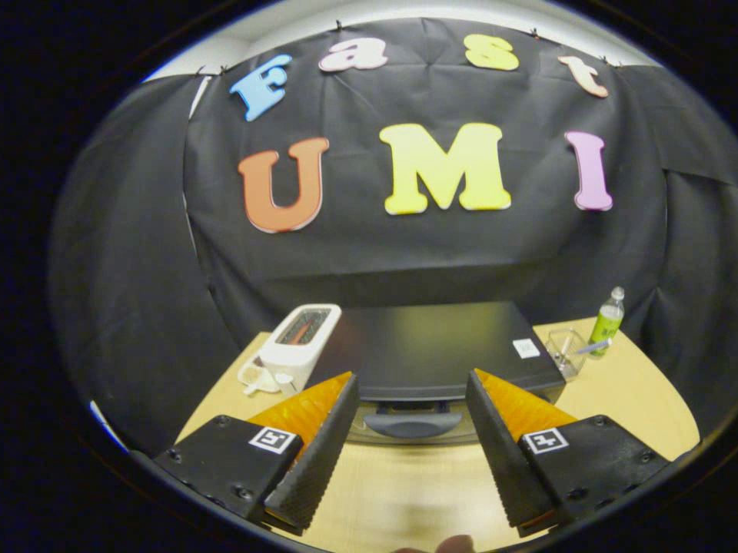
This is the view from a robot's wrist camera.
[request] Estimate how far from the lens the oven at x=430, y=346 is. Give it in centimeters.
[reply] 31.4 centimeters.
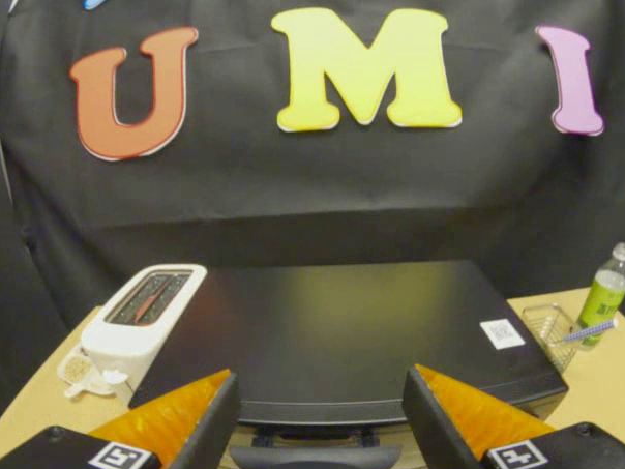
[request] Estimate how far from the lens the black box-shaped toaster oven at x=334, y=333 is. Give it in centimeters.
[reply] 24.9 centimeters.
